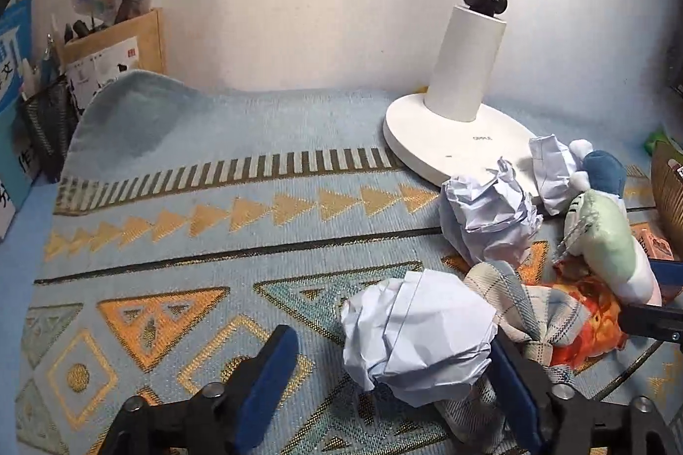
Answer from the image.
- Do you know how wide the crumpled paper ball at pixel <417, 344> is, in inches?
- ~1.9 in
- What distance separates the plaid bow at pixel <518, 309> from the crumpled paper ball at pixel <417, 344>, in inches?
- ~2.0 in
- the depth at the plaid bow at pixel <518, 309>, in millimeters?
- ~112 mm
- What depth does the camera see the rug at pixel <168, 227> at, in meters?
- ~0.147 m
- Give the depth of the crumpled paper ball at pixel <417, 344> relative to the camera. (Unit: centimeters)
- ~8.8 cm
